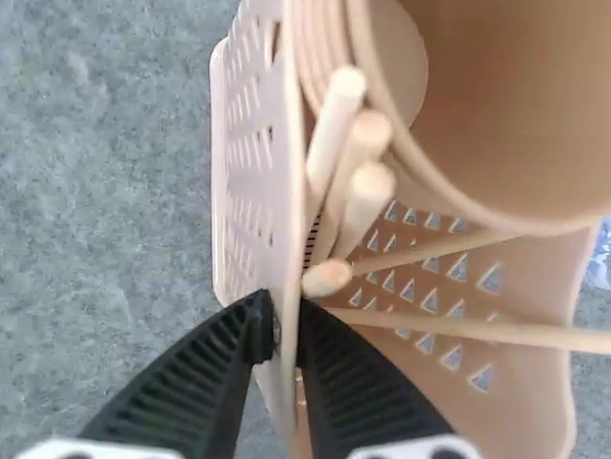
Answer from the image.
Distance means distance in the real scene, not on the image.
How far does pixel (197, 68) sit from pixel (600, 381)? 351 mm
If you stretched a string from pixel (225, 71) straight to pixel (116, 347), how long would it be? 145 mm
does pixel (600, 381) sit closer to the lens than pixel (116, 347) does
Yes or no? no
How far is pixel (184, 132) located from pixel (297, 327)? 147 mm
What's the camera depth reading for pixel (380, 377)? 96 mm
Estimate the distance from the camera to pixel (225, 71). 214 mm
